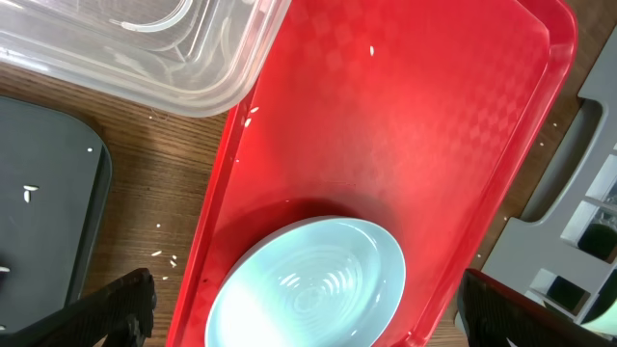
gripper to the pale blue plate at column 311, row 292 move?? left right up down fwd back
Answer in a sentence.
Shift 0.3cm right, 14.7cm down and 13.5cm forward.
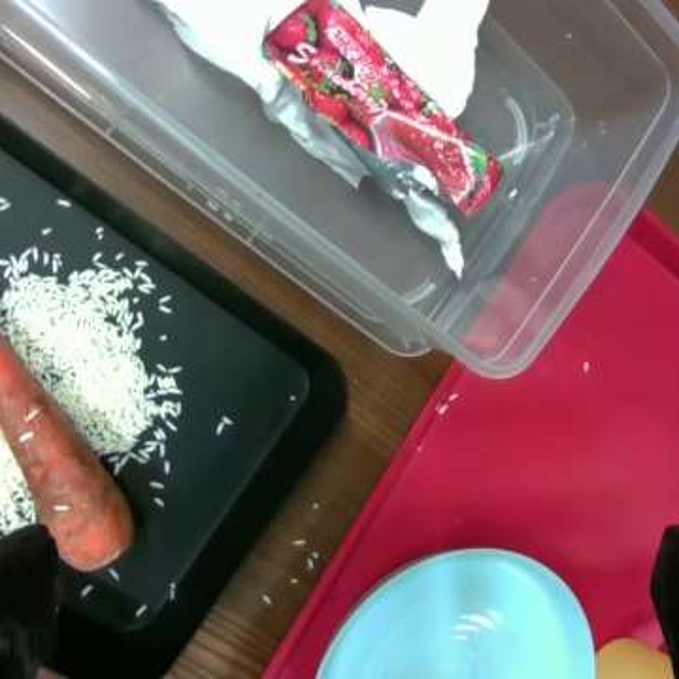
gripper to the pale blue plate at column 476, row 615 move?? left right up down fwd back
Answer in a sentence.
Shift 7.0cm right, 24.1cm down and 18.9cm forward.
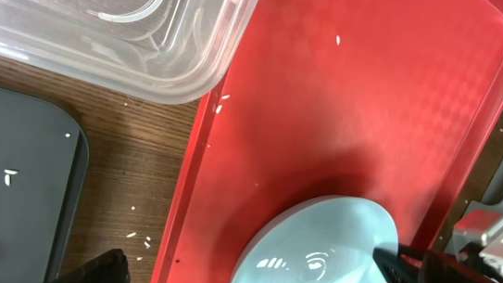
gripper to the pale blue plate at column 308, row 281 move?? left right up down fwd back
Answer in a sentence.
Shift 3.1cm right, 16.6cm down and 14.1cm forward.
